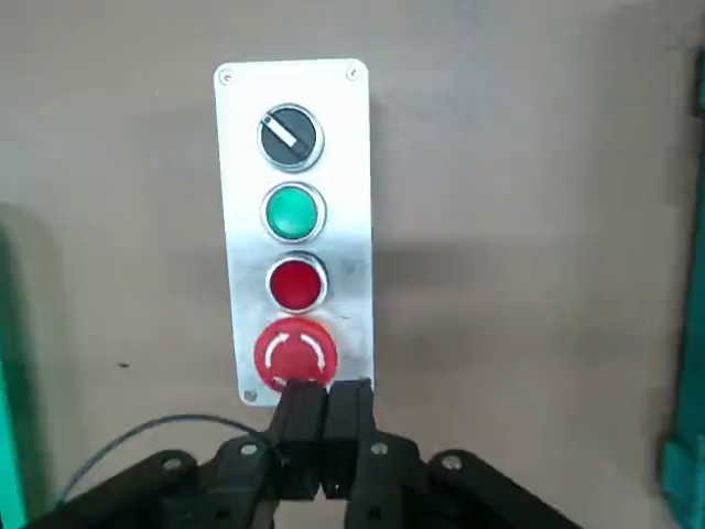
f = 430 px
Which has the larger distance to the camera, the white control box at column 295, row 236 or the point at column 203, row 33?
The point at column 203, row 33 is the more distant one.
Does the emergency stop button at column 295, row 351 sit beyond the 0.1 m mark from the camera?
yes
